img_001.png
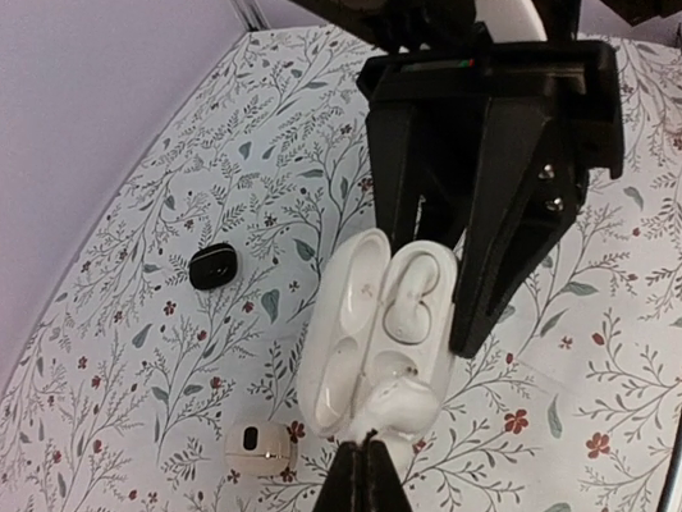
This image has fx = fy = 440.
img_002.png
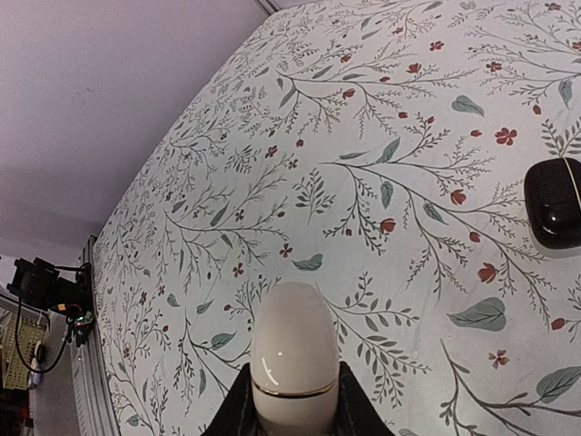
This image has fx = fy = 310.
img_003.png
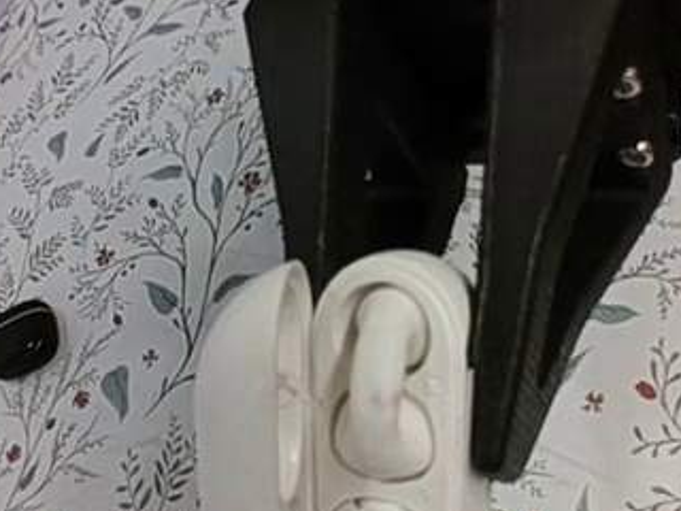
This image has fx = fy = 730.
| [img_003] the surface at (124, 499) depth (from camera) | 36 cm |
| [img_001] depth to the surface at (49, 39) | 45 cm |
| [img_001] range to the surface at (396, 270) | 13 cm |
